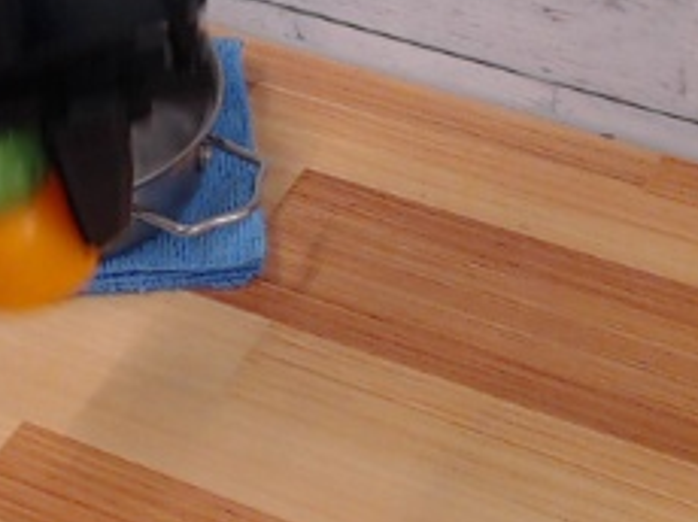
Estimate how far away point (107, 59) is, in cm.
36.9
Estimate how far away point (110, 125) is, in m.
0.37
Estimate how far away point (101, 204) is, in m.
0.39
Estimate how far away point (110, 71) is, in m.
0.37
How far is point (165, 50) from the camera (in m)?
0.38
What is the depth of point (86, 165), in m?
0.38
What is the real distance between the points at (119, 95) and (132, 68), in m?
0.01
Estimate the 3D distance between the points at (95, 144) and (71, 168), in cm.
0.9
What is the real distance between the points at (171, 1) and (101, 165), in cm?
3.9
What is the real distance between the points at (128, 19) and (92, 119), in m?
0.02
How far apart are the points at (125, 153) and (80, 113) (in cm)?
1.5
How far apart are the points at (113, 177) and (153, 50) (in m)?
0.03
